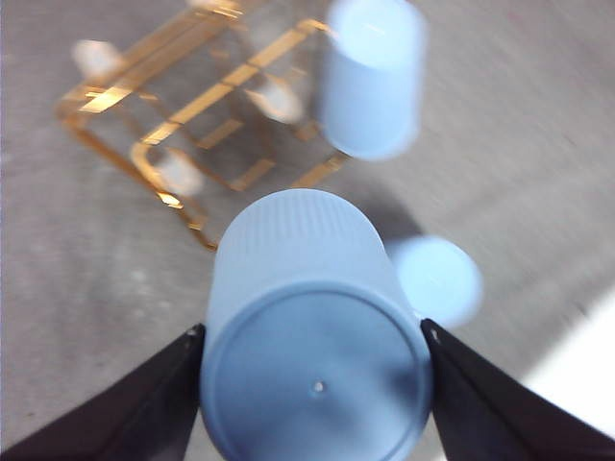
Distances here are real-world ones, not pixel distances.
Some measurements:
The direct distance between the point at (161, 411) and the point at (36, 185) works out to 417 millimeters.
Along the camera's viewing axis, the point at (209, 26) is 257 millimeters out.
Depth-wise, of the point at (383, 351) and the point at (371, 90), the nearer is the point at (383, 351).
